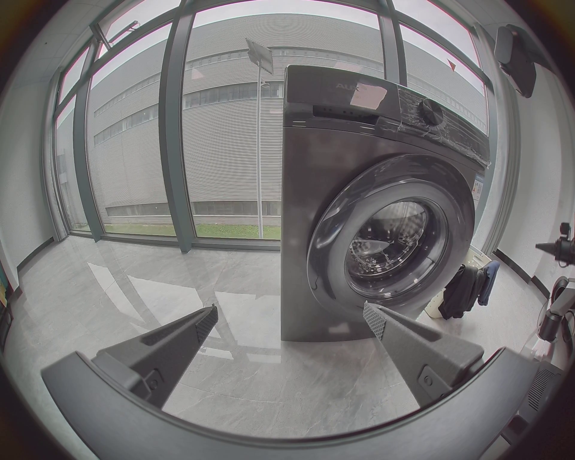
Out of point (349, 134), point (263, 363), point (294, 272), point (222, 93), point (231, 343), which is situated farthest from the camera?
point (222, 93)

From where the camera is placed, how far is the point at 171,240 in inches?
45.46

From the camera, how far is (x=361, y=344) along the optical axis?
52.5 cm

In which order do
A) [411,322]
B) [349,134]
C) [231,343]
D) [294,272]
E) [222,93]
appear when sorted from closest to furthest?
[411,322]
[349,134]
[294,272]
[231,343]
[222,93]

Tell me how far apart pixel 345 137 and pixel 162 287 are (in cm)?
111.9

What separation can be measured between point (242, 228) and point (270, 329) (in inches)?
29.96

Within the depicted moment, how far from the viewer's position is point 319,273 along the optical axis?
1.099 feet

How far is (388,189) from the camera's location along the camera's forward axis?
25.0cm

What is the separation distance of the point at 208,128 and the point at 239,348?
4.037ft

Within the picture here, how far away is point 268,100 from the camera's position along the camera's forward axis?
0.775m

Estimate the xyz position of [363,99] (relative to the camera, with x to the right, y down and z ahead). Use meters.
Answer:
(0.130, -0.223, 0.200)

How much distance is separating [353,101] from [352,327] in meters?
0.652

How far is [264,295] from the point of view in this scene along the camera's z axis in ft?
2.563

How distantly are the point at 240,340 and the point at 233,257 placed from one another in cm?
62.8

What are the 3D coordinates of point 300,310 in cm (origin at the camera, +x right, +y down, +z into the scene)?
(4.0, 24.5, 43.9)

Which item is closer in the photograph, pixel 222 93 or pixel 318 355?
pixel 318 355

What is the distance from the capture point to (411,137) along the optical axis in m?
0.220

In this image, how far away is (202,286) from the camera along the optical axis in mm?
800

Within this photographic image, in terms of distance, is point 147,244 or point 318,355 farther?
point 147,244

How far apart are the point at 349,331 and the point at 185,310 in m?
0.754

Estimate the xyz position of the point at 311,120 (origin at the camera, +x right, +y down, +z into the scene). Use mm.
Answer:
(42, -185, 230)

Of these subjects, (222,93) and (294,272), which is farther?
(222,93)

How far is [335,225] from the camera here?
0.282 m
